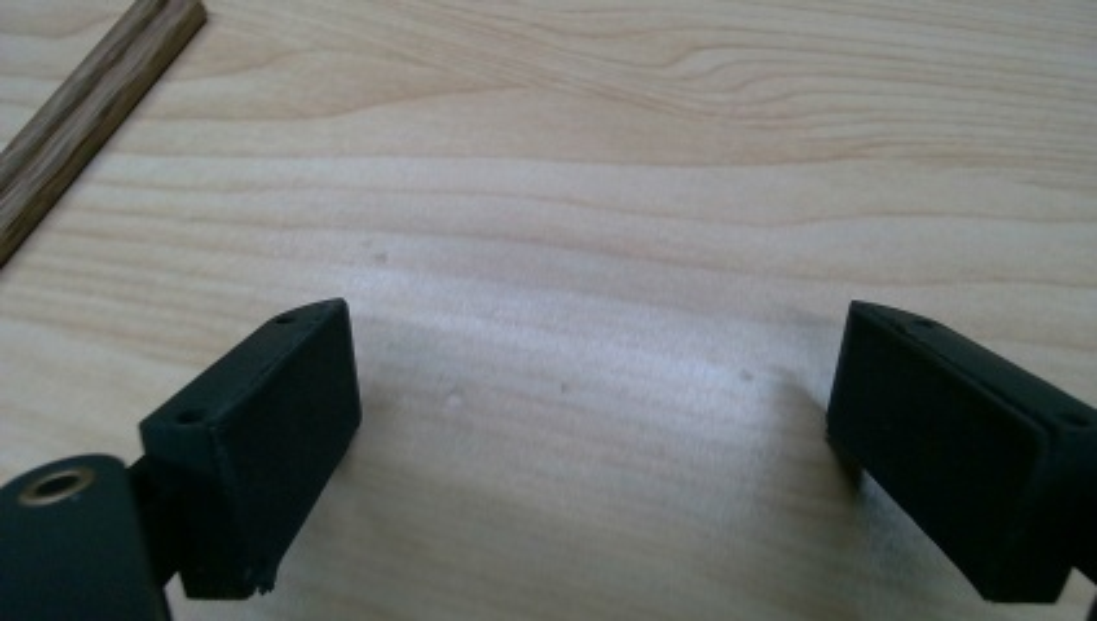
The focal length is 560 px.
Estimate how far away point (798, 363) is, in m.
0.105
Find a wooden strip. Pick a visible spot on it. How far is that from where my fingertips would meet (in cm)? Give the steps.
Where the fingertips would meet: at (591, 342), depth ≈ 11.2 cm
Wooden strip: at (91, 122), depth ≈ 12.7 cm
Forward = object depth - fingertip depth = 12.7 - 11.2 = 1.5 cm
Right of the fingertips ≈ -11.3 cm
Down from the fingertips ≈ -4.9 cm
Distance = √(forward² + right² + down²) = √(1.5² + (-11.3)² + (-4.9)²) = 12.4 cm
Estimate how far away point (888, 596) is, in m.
0.088
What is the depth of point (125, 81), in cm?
13.3
